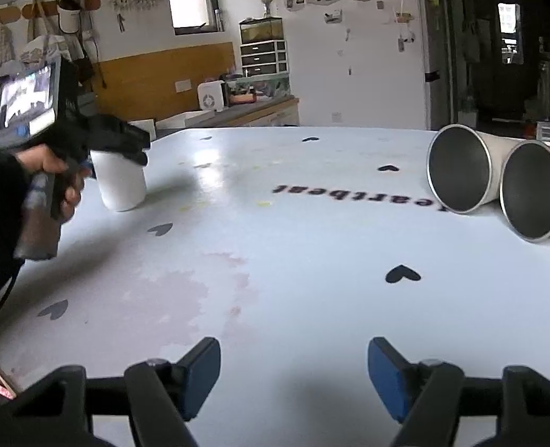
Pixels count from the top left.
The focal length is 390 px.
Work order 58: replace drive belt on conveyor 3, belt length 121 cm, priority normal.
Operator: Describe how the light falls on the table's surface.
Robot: Soft indoor light falls on the pale surface, leaving a bright, glossy reflection toward the far left.
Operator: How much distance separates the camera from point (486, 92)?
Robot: Measured from the camera, point (486, 92) is 3.739 m away.
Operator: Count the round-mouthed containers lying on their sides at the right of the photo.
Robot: There are two of them lying on their sides.
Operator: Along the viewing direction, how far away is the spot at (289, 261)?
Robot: From the look of it, the spot at (289, 261) is 0.302 m from the camera.
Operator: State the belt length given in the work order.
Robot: The belt length is 121 cm.
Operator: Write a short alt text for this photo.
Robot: A hand-held gripper holds a white cup over a pale table marked with dark hearts, with two cups lying on their sides at the right.
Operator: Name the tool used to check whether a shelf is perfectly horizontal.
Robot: A spirit level
